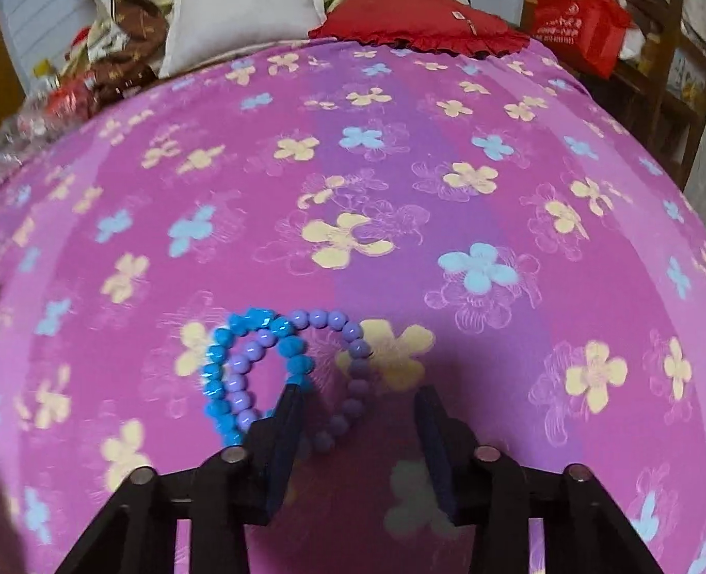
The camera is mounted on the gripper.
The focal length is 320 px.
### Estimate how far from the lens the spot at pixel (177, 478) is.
0.066 meters

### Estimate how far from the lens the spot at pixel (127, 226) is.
0.209 meters

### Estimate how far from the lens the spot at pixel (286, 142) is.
0.247 meters

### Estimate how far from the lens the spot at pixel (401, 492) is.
0.112 meters

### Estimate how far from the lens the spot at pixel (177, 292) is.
0.170 meters

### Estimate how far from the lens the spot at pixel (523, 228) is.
0.187 meters

